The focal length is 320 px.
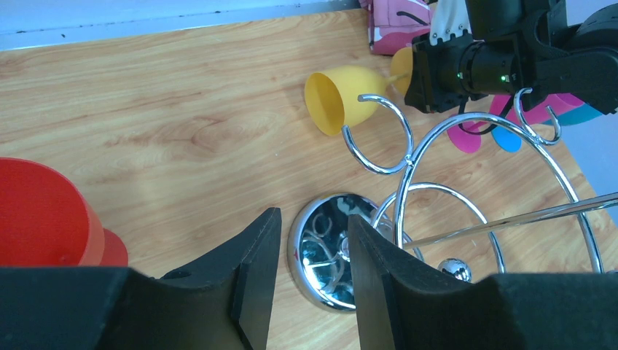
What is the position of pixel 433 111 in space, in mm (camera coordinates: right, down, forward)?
(155, -87, 406)

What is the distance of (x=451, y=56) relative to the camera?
1.171 feet

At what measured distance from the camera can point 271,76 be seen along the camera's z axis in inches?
17.19

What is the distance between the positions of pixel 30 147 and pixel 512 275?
16.22 inches

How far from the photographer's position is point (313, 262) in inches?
14.06

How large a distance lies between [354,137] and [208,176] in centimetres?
21.0

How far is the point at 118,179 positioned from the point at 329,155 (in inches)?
9.85

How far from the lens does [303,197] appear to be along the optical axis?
399 mm

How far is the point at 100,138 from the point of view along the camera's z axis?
334 mm

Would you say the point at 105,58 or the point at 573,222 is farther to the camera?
the point at 573,222

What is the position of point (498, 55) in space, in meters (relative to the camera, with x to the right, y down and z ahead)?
(0.179, -0.120, 0.304)

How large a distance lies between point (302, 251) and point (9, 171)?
0.840 ft

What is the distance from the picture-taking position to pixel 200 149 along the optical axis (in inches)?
14.55

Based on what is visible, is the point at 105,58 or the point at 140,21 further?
the point at 140,21

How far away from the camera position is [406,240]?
0.423 meters

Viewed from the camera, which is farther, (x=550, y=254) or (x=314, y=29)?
(x=550, y=254)

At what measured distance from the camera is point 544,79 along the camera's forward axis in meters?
0.272

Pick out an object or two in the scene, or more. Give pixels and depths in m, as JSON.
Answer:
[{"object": "rack hook", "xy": [375, 131], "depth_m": 0.473}, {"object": "yellow bowl", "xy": [342, 98], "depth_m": 0.388}]
